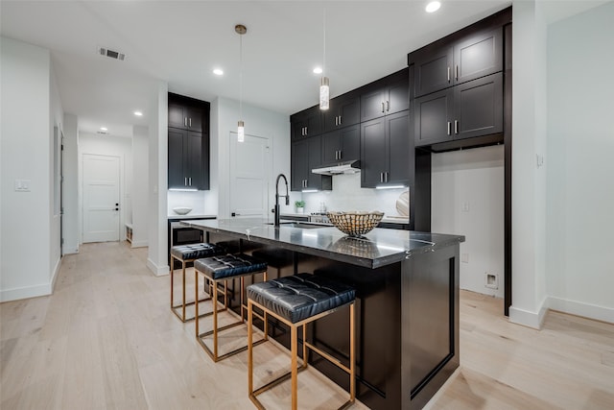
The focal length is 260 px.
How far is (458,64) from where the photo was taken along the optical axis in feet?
9.16

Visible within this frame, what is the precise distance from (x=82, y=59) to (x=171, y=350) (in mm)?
3794

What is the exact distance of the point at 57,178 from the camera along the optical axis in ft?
13.5

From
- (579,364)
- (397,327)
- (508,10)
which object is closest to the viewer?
(397,327)

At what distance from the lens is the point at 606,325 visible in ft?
7.75

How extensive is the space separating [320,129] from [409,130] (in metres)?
1.89

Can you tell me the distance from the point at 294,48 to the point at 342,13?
774 millimetres

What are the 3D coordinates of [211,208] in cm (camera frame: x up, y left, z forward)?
(-7, 175, 482)

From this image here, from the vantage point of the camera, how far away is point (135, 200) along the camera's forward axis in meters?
6.48

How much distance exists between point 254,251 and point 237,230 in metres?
0.41

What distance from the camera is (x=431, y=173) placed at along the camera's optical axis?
3566 millimetres

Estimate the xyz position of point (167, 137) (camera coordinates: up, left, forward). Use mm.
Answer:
(1061, 2206, 4148)

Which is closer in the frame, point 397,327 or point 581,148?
point 397,327

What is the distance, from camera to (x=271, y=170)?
5.32 meters

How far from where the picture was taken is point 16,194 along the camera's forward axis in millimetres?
2945

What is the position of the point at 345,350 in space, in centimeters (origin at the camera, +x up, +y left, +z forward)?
(-86, -23, 154)

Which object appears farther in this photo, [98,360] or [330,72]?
[330,72]

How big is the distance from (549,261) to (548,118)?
150 cm

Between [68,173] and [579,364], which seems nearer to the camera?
[579,364]

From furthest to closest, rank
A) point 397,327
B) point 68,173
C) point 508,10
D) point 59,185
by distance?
point 68,173
point 59,185
point 508,10
point 397,327

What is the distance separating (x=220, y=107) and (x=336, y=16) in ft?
8.69

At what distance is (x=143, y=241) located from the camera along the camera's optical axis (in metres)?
6.42

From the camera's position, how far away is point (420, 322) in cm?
139
